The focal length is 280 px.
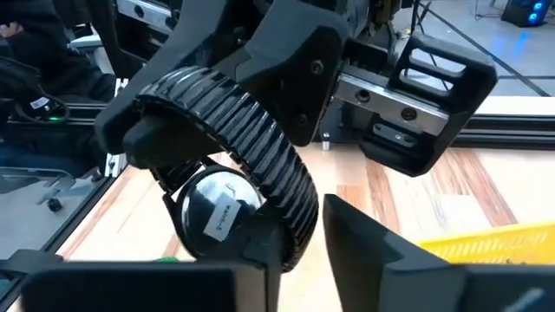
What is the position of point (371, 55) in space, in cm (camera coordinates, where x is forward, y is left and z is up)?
(12.1, -4.1, 4.4)

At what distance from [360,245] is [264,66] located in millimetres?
65

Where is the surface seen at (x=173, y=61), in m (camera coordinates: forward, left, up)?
(0.092, 0.034, 0.031)

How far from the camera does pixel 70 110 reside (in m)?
0.546

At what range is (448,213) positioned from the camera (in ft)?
1.116

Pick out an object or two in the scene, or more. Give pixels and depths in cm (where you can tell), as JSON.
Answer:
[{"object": "black watch", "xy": [227, 204], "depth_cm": 10.9}, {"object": "band", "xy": [293, 227]}, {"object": "round case", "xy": [208, 216], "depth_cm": 10.8}]

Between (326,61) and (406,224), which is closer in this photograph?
(326,61)

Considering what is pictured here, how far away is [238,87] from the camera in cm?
8.5

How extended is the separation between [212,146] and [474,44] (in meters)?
3.988

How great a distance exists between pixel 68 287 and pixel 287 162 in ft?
0.203

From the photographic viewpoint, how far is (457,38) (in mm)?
3272

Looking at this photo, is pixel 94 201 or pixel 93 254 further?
pixel 94 201

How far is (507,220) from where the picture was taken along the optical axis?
32.7cm

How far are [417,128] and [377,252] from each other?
7.8 centimetres

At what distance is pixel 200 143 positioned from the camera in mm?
93

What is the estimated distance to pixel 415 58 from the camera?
0.119m

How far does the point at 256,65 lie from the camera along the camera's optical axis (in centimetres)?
9.7

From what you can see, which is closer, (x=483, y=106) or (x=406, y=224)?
(x=406, y=224)
